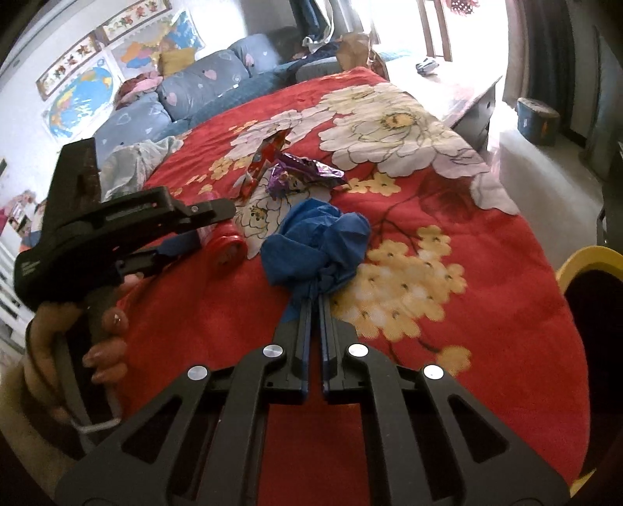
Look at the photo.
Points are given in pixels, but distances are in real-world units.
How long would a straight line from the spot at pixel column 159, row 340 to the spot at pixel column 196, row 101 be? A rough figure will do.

255 cm

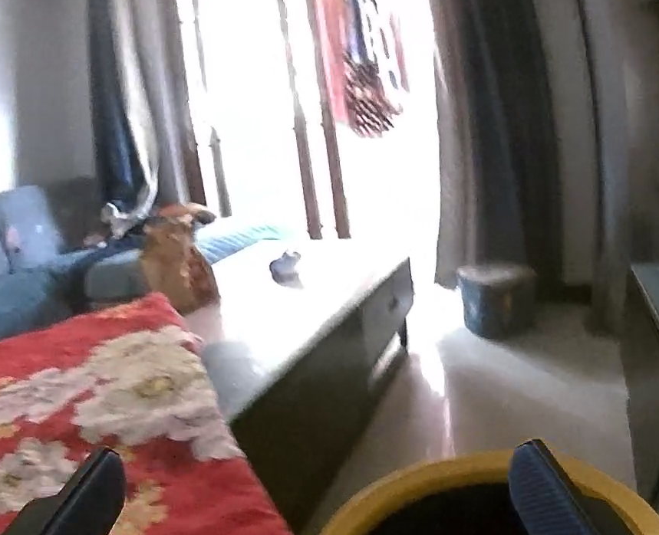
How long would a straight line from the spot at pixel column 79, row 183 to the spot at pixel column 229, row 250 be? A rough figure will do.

176 cm

